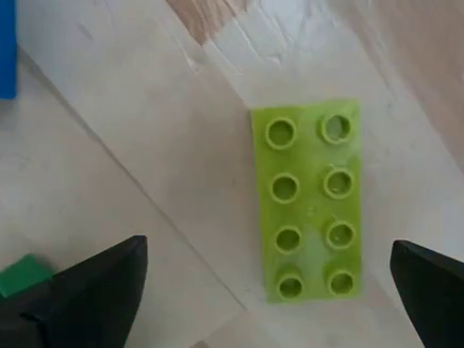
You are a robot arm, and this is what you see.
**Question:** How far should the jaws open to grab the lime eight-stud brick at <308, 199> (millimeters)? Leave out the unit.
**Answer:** 31

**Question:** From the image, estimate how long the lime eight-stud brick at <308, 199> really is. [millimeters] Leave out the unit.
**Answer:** 62

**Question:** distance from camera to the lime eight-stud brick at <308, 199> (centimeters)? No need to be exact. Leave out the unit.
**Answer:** 11

